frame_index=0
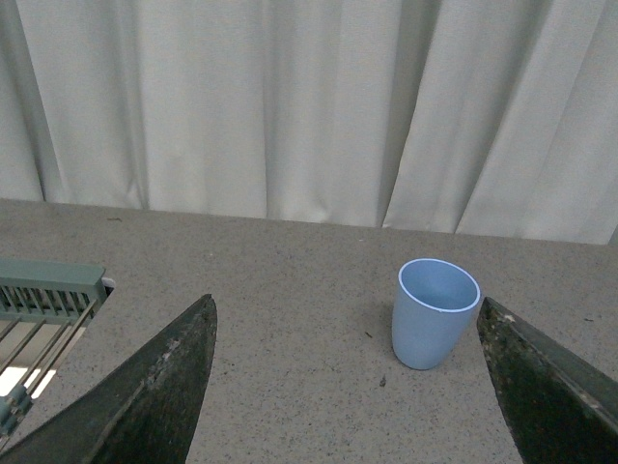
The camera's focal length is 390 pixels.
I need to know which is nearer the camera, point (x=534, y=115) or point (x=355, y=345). point (x=355, y=345)
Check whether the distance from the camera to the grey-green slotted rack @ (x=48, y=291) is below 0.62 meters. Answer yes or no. Yes.
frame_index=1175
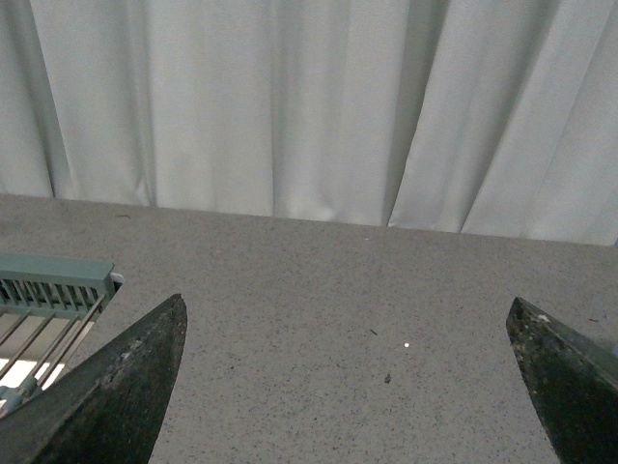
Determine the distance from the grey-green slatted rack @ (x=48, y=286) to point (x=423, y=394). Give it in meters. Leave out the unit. 0.459
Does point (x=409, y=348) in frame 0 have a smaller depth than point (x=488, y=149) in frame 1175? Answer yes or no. Yes.
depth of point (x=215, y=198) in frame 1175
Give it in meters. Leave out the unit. 0.661
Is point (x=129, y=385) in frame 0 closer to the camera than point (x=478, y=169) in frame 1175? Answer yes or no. Yes.
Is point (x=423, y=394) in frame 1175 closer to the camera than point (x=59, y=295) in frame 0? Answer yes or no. Yes.
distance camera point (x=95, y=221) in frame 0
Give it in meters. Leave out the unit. 0.626
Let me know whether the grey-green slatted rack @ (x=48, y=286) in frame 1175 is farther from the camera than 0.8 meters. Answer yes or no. No.
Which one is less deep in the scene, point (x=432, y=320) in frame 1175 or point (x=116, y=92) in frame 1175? point (x=432, y=320) in frame 1175
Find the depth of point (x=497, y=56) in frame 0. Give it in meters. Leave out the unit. 0.523
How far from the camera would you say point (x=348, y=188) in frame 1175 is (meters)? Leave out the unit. 0.636
